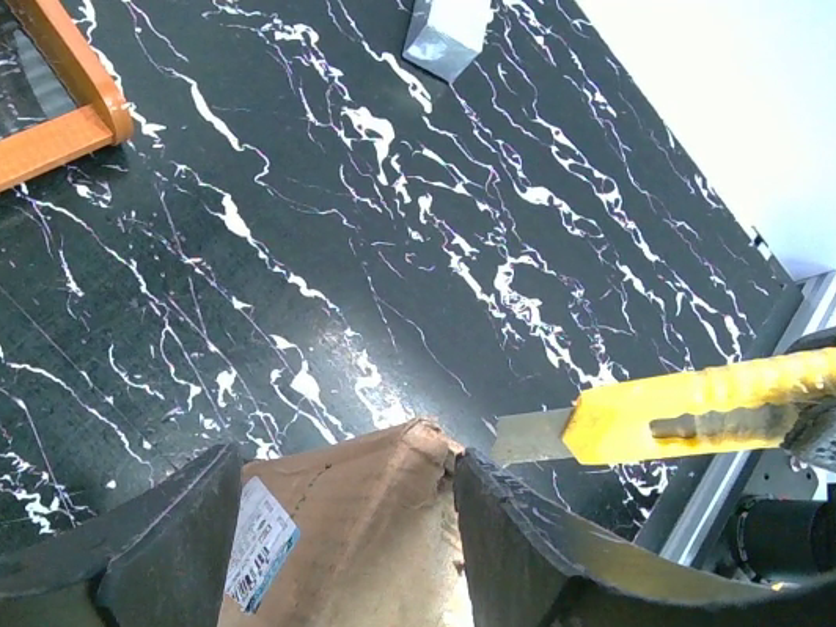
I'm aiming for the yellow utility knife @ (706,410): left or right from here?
Right.
